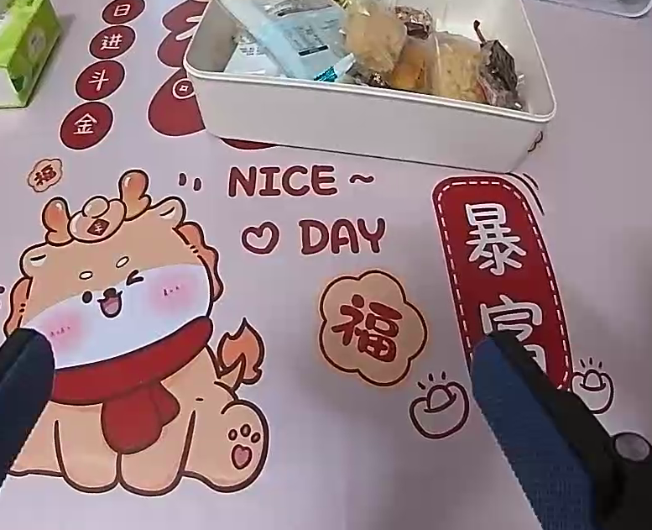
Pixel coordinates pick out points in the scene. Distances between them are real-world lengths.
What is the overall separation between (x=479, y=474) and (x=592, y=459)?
0.971 ft

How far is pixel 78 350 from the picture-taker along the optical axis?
1.164 feet

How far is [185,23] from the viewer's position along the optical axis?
54.4 cm

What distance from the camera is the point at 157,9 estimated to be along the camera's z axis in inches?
21.84

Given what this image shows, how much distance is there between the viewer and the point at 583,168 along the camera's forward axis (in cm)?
47.7

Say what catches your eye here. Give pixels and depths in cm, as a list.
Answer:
- white bin (370, 126): 41.9 cm
- pink cloth (638, 160): 49.2 cm

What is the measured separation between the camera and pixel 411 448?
1.130 ft

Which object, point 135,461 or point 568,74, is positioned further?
point 568,74

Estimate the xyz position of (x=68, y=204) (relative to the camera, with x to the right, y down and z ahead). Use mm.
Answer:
(-227, -49, 414)

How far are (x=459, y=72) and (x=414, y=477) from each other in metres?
0.326

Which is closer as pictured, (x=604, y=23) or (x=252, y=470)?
(x=252, y=470)

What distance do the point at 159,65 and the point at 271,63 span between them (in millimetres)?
148

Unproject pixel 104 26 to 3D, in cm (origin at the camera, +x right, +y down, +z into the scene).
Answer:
(-26.6, -28.6, 53.6)

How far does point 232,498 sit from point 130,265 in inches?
7.78

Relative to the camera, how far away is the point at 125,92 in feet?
1.581

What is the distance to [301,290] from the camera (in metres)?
0.395

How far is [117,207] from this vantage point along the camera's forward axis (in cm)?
41.6

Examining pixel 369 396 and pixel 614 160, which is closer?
pixel 369 396
